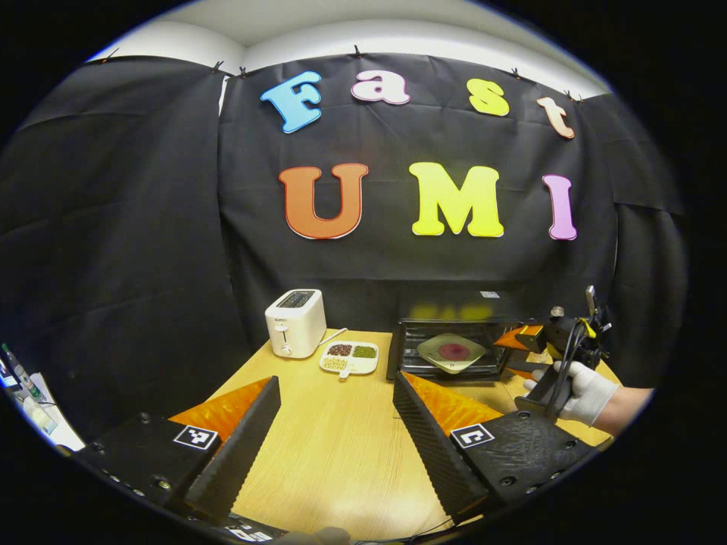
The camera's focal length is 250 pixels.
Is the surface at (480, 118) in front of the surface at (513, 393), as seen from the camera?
No.
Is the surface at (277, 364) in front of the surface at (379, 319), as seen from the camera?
Yes.
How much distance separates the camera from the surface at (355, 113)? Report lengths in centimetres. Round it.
Around 69 cm.
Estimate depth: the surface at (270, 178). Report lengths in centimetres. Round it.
Around 73 cm.
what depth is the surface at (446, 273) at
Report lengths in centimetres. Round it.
Around 76 cm.
